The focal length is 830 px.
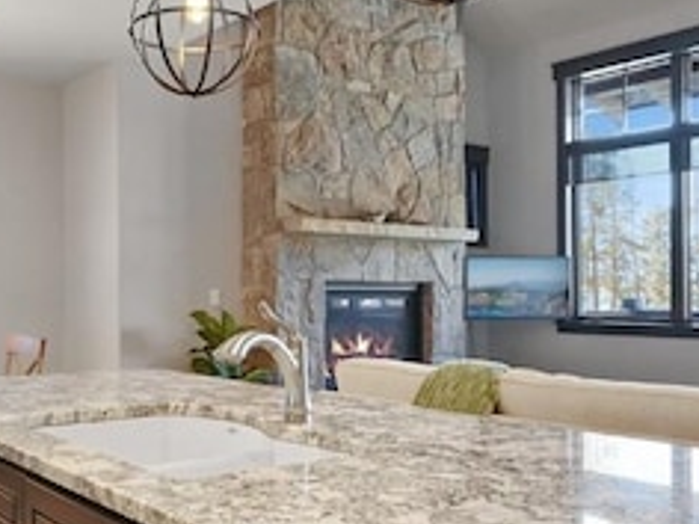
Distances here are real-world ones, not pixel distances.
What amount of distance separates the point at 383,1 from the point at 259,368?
3465 mm

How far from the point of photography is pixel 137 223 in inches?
218

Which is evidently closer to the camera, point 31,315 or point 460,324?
point 31,315

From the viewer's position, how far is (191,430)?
82.2 inches

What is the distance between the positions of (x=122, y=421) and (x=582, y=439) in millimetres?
1089

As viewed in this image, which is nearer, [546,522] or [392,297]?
[546,522]

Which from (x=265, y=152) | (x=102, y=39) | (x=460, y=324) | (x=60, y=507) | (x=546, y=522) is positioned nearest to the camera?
(x=546, y=522)

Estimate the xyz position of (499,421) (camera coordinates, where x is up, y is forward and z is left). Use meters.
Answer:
(-0.36, 1.94, -0.32)

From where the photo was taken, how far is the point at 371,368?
13.1ft

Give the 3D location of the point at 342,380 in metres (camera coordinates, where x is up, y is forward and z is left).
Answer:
(-0.59, 4.17, 0.06)

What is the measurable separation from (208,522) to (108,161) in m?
4.81

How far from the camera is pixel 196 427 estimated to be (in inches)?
82.1

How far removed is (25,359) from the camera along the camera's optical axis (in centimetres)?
431

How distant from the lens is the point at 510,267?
7.57 metres

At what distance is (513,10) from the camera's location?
7.90 m

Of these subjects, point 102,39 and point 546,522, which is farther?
point 102,39

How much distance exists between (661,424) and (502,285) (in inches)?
185

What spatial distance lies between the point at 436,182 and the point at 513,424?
5693 millimetres

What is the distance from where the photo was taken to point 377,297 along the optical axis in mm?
6970

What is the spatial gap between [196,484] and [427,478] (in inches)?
14.8

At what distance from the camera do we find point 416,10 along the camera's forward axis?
7.54 m

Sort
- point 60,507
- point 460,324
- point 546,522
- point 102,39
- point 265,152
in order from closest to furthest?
point 546,522, point 60,507, point 102,39, point 265,152, point 460,324

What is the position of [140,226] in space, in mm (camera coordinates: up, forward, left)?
(241, 5544, 1448)
